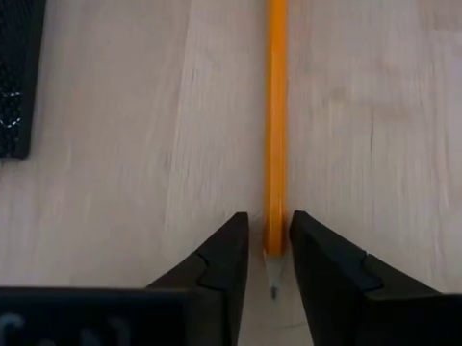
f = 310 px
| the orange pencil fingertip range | 2.2 cm. |
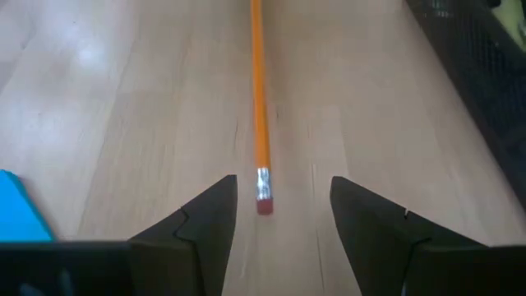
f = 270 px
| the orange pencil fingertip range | 2.0 cm. |
